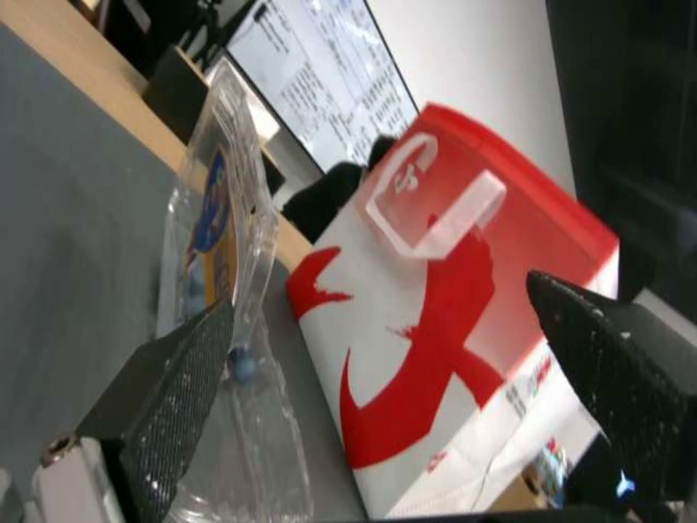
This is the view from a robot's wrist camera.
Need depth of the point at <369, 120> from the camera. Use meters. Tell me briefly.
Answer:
It's 3.00 meters away.
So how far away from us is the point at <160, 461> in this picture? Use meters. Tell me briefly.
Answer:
0.07 meters or so.
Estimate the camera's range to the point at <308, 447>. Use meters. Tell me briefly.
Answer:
The point at <308, 447> sits about 0.31 meters away.
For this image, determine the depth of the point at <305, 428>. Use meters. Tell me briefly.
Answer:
Somewhere near 0.32 meters.
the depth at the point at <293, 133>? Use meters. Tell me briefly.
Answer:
Roughly 2.87 meters from the viewpoint.
